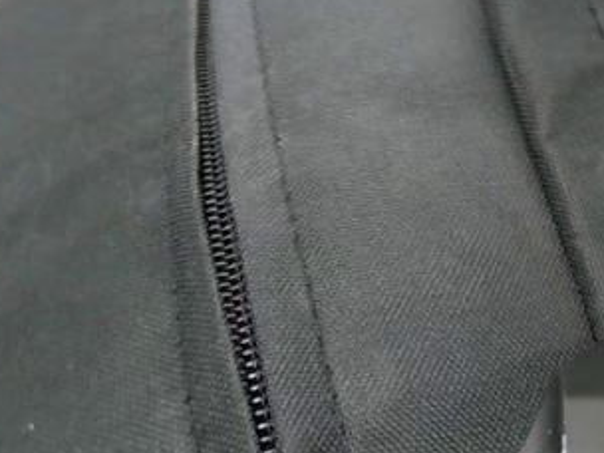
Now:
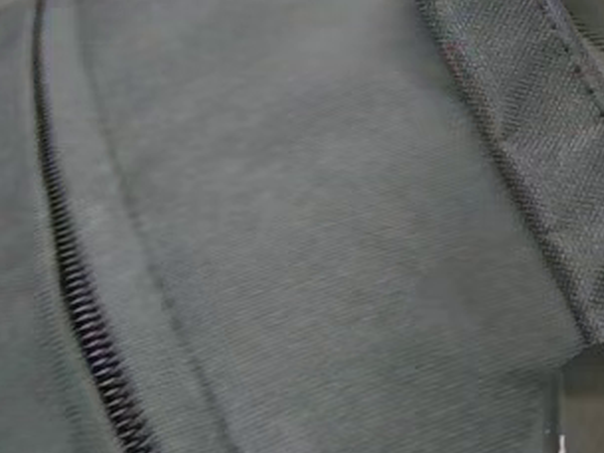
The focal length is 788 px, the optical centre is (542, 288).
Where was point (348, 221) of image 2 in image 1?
[482, 175]
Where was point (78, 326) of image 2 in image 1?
[206, 216]
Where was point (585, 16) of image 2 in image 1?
out of view
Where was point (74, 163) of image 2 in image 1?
[226, 66]
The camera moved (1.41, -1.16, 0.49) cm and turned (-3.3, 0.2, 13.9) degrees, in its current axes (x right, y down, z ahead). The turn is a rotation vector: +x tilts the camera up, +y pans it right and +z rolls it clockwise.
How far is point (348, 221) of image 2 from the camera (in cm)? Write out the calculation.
In image 1: (482, 175)
Lens distortion: small
Corrected for the turn = (482, 175) rotated by (3.3, -0.2, -13.9) degrees = (448, 147)
Shift in x = 448 - 348 = 100 px
Pixels from centre = 448 - 542 = -94 px
Depth = (focal length × move right - pixels from centre × move ahead) / shift = (788 × 1.41 - (-94) × 0.49) / 100 = (1111.08 - (-46.06)) / 100 = 1157.14 / 100 = 11.6 cm
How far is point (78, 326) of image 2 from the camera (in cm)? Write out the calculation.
In image 1: (206, 216)
Lens distortion: too large to triangulate
Estimated depth ≈ 11.2 cm
